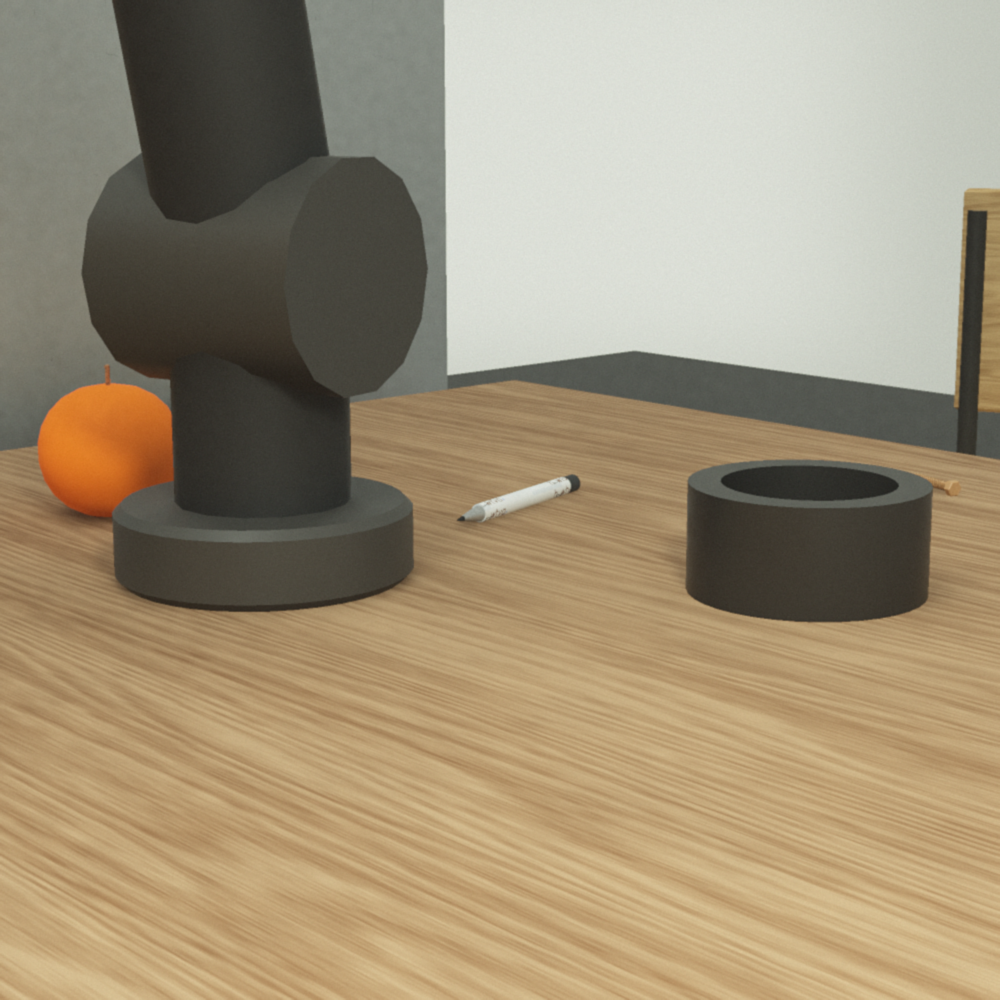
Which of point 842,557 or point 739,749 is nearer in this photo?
point 739,749

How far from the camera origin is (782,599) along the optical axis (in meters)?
0.815

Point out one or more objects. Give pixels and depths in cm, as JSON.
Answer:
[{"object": "bolt", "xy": [945, 486], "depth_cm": 105.7}, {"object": "pen", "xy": [522, 499], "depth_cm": 102.1}]

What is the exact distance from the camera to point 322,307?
0.817 metres

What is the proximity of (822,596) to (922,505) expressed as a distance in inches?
2.34

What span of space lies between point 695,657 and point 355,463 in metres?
0.424

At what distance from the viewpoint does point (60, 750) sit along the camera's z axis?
2.172 ft

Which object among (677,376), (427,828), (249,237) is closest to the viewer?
(427,828)

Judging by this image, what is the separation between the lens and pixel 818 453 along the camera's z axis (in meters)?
1.177

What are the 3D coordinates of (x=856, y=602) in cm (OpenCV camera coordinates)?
(14.6, 4.2, 81.4)

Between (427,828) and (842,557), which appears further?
(842,557)

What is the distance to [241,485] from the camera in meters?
0.845

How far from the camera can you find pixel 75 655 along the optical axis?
0.771 meters

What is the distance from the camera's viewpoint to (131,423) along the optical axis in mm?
982

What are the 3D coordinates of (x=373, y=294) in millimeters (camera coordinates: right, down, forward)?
(-54, -88, 846)

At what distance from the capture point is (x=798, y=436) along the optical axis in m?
1.232

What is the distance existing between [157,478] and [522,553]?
0.194 m

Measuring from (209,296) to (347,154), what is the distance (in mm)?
646
